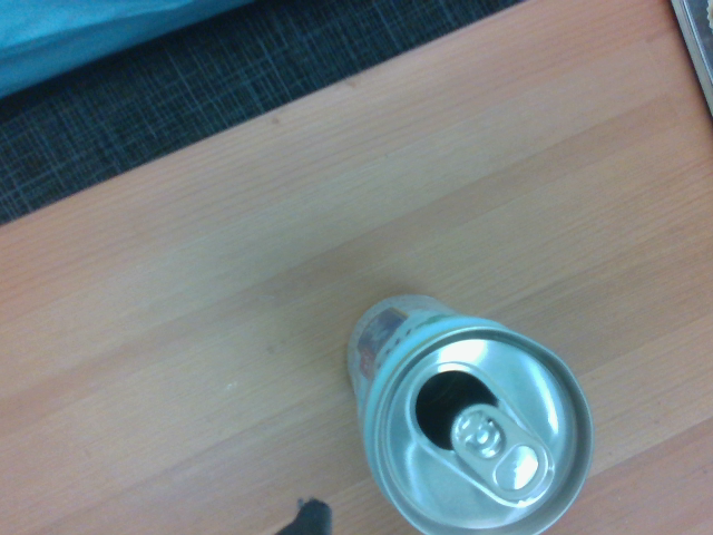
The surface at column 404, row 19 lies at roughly 0.293 m from the camera.
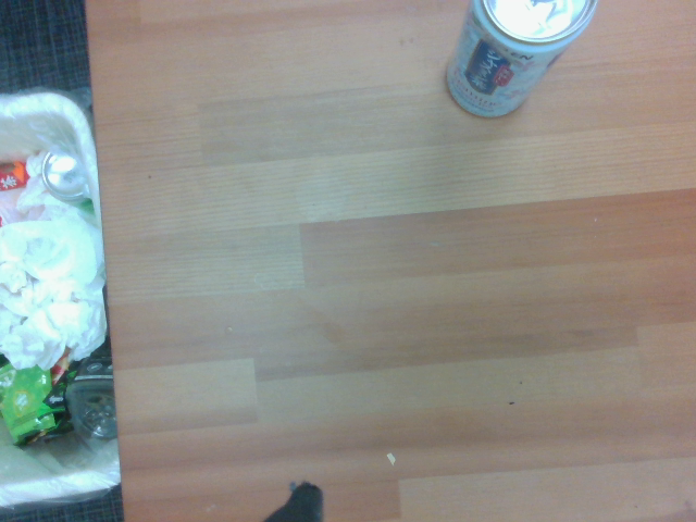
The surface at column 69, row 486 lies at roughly 0.747 m from the camera.
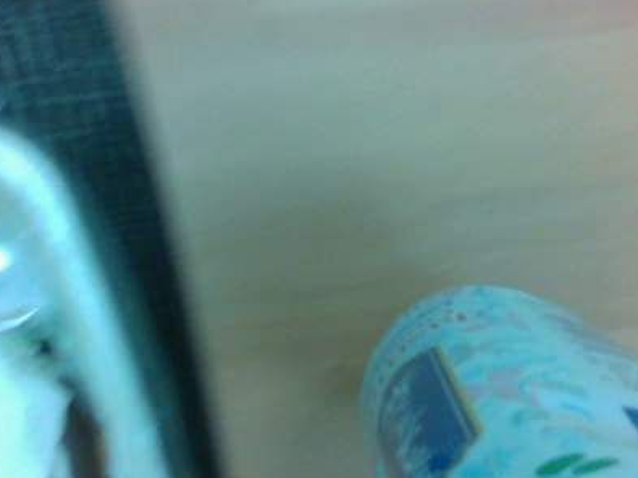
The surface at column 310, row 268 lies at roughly 0.247 m from the camera.
